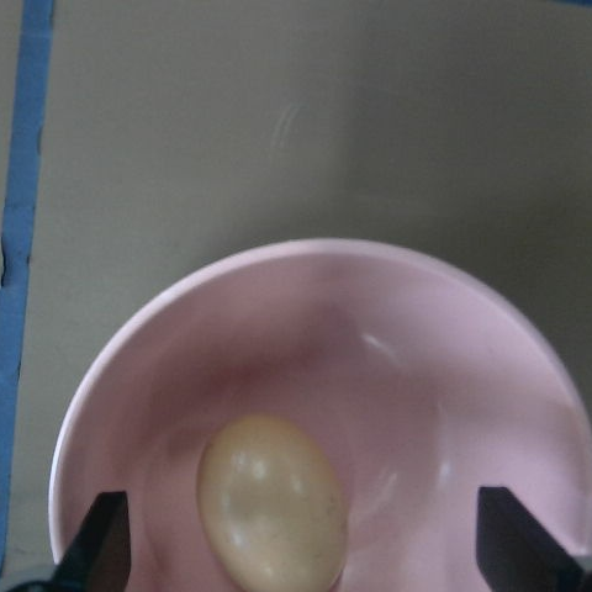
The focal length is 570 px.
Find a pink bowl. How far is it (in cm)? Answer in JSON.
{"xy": [432, 395], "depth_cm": 18.2}
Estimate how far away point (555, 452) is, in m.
0.149
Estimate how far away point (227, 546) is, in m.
0.169
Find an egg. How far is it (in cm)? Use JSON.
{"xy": [270, 496], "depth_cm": 16.5}
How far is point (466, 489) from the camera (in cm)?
17.6
